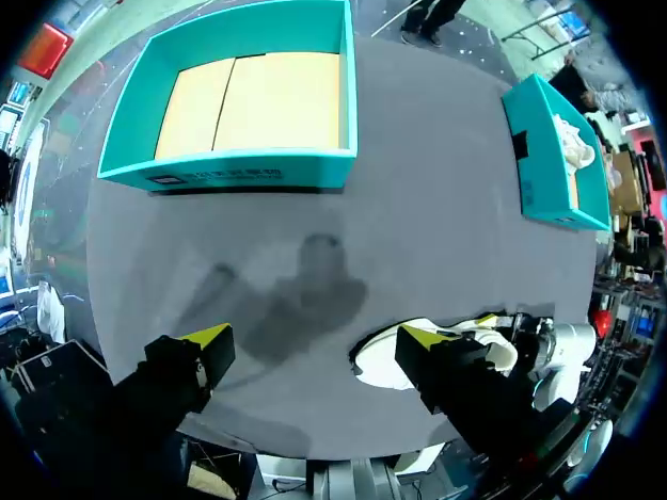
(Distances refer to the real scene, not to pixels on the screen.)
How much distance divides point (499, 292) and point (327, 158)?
0.425 metres

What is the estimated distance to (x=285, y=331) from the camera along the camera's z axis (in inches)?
13.72

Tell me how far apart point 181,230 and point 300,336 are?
0.273 meters

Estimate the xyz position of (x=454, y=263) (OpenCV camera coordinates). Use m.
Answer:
(0.212, 0.025, 0.357)

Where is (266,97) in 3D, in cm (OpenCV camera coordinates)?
(-11.4, -26.4, 31.4)

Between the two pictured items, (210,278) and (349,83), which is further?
(210,278)

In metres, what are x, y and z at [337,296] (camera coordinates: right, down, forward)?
(0.007, 0.073, 0.349)

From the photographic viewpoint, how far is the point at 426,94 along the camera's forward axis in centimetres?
33.2

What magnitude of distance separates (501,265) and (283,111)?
1.635 ft

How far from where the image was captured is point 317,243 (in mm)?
342

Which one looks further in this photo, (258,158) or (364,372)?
(364,372)

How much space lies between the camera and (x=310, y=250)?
34.2 centimetres

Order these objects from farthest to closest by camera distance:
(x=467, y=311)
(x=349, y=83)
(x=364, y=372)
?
(x=467, y=311), (x=364, y=372), (x=349, y=83)

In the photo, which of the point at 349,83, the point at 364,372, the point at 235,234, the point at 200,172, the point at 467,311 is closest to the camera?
the point at 349,83

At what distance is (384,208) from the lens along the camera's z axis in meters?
0.344

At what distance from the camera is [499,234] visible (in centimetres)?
35.9

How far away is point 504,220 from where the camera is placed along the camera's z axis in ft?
1.176

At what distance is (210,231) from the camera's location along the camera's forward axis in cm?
33.1

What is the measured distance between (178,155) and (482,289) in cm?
62.2

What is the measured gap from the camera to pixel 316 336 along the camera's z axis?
0.352 m

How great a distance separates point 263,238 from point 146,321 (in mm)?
326

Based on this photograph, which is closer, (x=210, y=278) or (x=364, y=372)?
(x=364, y=372)

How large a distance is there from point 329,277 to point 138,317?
1.382 feet
